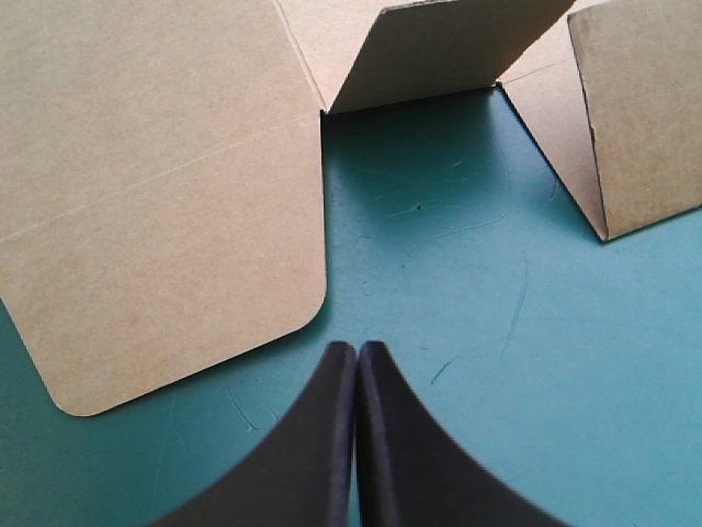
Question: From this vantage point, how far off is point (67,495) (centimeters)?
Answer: Around 21.3 centimetres

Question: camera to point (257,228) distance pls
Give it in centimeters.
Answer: Around 25.8 centimetres

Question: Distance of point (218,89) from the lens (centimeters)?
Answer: Around 29.7 centimetres

